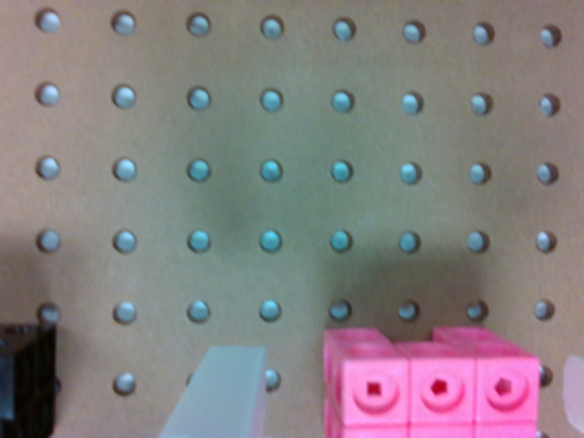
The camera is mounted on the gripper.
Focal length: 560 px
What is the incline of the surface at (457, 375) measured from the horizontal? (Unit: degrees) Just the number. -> 4
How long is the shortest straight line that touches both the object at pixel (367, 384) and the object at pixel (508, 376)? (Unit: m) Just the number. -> 0.021
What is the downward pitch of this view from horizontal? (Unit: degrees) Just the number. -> 85
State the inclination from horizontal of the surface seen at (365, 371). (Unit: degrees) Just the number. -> 1
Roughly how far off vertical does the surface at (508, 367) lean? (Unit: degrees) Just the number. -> 87
